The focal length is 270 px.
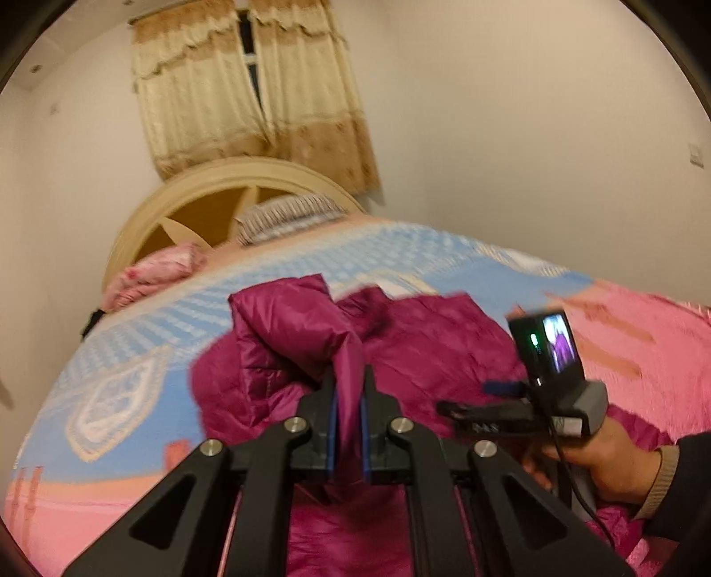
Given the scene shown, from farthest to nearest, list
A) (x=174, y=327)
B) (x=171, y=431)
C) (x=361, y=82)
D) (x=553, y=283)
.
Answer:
(x=361, y=82) → (x=174, y=327) → (x=553, y=283) → (x=171, y=431)

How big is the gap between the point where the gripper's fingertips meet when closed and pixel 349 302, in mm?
370

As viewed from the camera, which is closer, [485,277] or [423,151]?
[485,277]

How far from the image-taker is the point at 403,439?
7.1cm

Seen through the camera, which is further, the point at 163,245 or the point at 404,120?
the point at 404,120

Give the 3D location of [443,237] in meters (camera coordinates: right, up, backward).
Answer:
(0.323, 0.214, -0.862)

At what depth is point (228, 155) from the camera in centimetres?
138.9

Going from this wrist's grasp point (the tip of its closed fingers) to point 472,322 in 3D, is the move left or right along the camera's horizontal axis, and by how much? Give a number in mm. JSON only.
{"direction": "right", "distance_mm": 186}

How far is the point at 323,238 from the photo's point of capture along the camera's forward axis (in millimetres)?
1132

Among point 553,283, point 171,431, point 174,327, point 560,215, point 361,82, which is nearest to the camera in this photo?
point 171,431

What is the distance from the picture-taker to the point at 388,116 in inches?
65.10

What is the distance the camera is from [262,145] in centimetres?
142.8

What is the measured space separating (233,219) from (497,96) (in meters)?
1.685

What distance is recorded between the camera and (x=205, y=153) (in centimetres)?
132.2

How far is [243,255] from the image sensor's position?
1183mm

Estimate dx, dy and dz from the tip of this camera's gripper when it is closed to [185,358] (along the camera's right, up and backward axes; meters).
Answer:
(-0.332, -0.086, -0.346)

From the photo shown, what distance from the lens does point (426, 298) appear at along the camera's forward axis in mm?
465

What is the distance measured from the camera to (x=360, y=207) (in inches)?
71.24

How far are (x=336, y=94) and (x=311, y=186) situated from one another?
699 millimetres

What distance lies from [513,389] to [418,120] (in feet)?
6.526

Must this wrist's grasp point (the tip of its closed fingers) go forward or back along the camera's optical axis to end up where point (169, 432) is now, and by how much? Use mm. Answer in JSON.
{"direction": "forward", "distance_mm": 168}

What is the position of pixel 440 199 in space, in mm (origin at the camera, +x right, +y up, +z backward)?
(682, 740, -1821)

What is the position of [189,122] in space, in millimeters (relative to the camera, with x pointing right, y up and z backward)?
(-988, 1105, -1197)

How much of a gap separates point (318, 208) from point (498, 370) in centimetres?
134.9

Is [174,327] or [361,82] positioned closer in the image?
[174,327]

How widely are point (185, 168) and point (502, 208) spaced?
1925 mm

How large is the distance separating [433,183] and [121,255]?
220.1 centimetres
